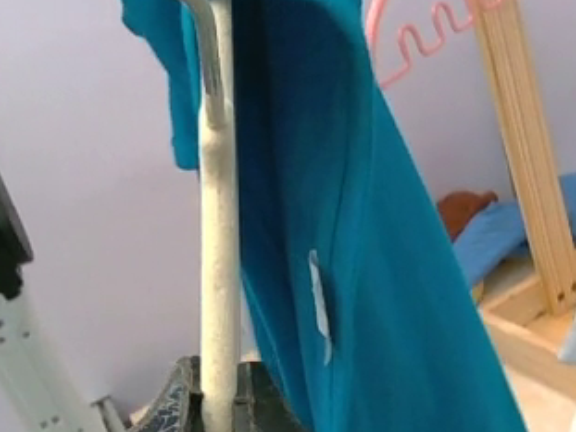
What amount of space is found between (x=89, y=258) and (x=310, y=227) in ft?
2.61

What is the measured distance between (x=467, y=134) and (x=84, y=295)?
24.12 inches

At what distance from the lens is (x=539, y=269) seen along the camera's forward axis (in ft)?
2.77

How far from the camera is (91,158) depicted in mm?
900

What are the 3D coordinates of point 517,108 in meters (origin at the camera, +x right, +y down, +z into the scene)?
(0.231, -0.107, 0.756)

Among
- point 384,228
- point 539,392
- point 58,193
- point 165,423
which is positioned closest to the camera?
point 165,423

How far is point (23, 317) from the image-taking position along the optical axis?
52.7 centimetres

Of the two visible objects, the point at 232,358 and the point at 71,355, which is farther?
the point at 71,355

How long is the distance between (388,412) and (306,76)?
9.3 cm

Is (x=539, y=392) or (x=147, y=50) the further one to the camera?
(x=147, y=50)

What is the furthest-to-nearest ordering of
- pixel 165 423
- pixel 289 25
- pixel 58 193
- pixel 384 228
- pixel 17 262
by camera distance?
1. pixel 58 193
2. pixel 17 262
3. pixel 384 228
4. pixel 289 25
5. pixel 165 423

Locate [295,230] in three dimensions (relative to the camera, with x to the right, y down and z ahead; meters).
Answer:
(0.002, 0.004, 0.183)

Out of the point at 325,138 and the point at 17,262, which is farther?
the point at 17,262

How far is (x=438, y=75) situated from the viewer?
107.8 cm

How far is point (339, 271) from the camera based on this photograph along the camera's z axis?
0.18 meters

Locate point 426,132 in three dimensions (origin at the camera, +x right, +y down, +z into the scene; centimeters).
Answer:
(20.3, -12.1, 109.4)

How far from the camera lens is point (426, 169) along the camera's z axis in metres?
1.11

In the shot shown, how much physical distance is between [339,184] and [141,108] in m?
0.77

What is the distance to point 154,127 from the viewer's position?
92.3cm

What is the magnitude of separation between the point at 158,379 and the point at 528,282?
50.9 cm

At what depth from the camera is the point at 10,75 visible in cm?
83.9

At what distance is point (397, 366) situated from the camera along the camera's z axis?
202 millimetres
